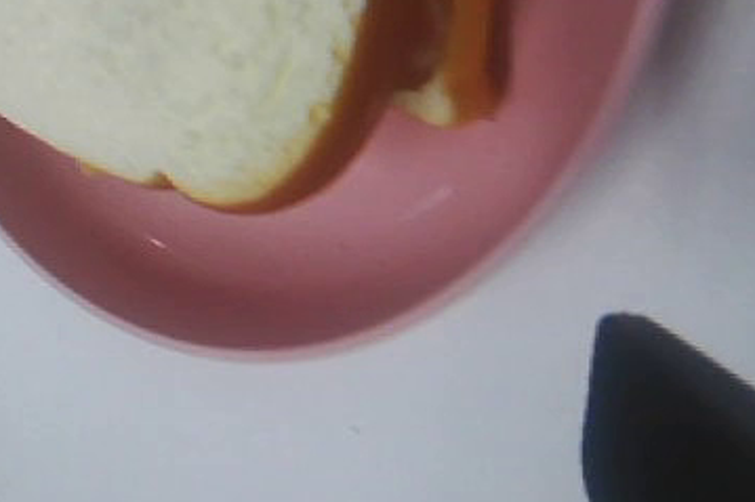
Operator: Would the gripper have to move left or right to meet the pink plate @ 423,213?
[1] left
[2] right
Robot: 2
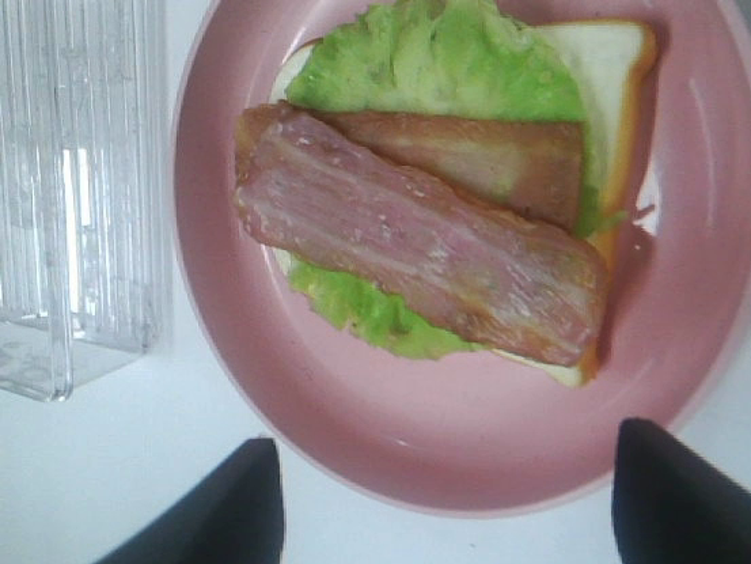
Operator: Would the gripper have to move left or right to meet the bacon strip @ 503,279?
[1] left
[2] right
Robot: 2
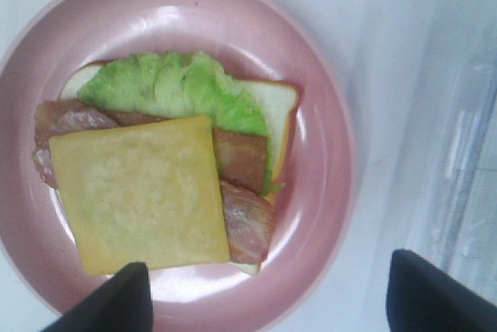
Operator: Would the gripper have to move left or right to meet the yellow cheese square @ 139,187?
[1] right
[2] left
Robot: 2
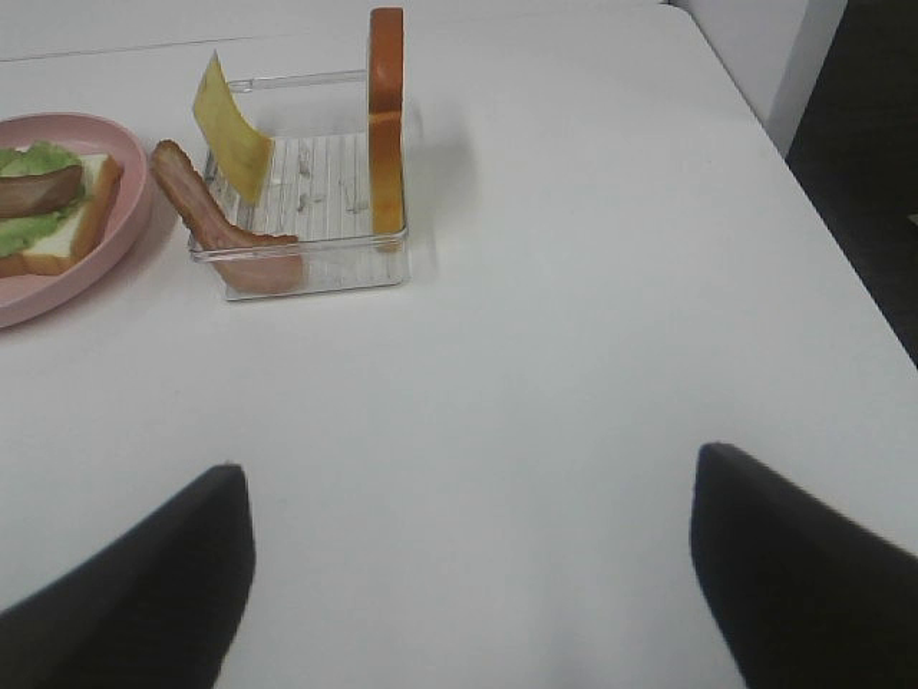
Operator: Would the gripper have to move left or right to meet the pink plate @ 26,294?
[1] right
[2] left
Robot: 2
